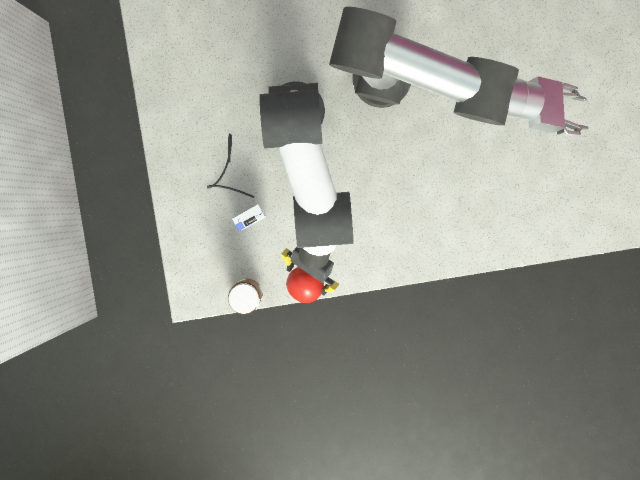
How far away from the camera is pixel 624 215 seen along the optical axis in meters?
3.01

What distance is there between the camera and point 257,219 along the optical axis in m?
2.92

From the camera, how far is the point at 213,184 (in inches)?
118.28

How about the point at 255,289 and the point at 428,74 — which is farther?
the point at 255,289

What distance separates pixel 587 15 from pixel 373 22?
0.77 m

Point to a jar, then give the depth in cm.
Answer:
[245, 296], 286.1 cm

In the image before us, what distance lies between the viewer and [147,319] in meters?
3.96

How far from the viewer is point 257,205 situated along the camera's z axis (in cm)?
291.5

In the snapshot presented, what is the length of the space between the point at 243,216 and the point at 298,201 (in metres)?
0.47

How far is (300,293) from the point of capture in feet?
8.82

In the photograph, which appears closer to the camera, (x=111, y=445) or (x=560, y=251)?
(x=560, y=251)

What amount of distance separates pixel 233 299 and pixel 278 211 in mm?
257

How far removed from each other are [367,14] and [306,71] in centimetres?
59.9

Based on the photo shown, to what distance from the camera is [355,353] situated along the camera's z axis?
12.993ft

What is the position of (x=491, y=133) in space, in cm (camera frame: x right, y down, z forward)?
(38.1, -23.7, 300.3)

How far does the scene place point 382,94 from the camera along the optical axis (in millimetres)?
2860

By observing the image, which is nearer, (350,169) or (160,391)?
(350,169)

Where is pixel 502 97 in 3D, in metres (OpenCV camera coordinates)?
(0.339, -0.265, 2.509)
